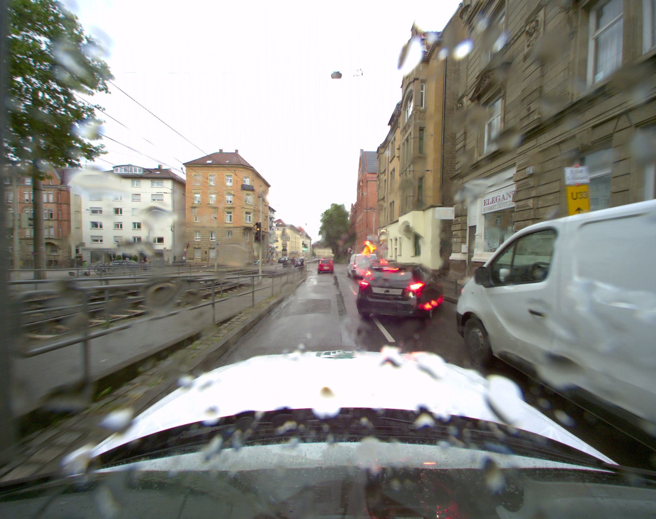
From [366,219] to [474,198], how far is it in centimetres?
4291

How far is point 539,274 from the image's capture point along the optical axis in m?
2.43

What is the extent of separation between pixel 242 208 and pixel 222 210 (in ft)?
13.0

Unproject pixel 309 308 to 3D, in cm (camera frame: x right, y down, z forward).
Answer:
(-71, 152, 746)

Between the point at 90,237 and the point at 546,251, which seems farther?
the point at 90,237

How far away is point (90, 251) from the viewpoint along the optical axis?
158 feet

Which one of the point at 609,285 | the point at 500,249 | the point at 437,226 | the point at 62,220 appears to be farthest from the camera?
the point at 62,220

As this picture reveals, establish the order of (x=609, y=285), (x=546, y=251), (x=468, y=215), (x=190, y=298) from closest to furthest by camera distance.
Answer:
(x=609, y=285) < (x=546, y=251) < (x=190, y=298) < (x=468, y=215)

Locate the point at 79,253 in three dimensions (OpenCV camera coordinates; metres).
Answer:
(-52.62, -1.02, 50.97)

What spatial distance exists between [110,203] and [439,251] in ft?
200

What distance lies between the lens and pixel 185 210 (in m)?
48.3

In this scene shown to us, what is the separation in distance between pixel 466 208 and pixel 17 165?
45.5 ft

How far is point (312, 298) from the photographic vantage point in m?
9.27

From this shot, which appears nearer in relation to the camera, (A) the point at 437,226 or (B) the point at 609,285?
(B) the point at 609,285

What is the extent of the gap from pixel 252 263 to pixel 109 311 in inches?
1616

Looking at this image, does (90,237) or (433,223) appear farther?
(90,237)

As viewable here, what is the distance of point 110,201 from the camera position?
48248mm

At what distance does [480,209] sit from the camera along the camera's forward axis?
11.0m

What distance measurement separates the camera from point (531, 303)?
2.51 m

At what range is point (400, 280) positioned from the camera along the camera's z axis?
18.1 feet

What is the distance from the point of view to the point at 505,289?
9.45ft

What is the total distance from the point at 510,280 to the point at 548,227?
2.76ft

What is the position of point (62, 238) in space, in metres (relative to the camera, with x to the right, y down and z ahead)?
(-53.21, -3.90, 48.41)
